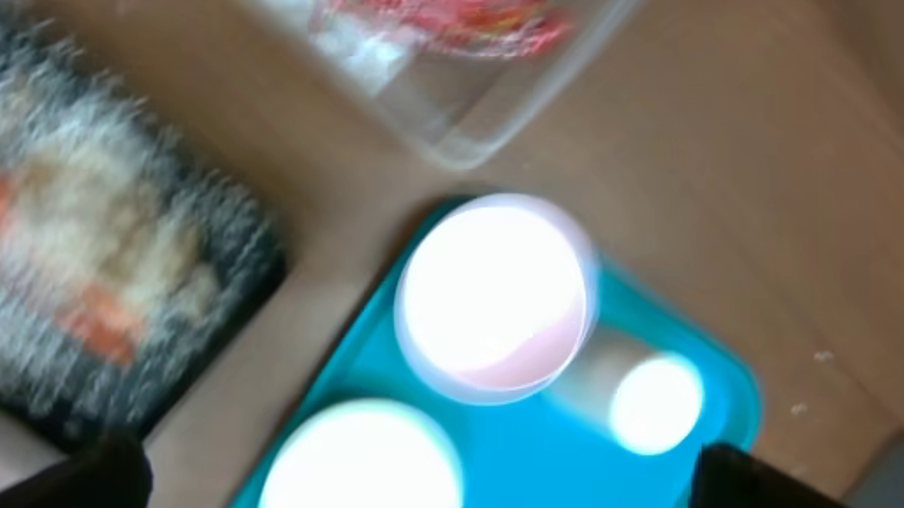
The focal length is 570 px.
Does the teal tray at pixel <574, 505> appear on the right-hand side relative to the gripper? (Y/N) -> Y
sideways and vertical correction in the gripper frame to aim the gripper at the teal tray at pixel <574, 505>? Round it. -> Right: 11 cm, down: 27 cm.
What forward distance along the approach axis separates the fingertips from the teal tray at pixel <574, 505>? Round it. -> 23 cm.
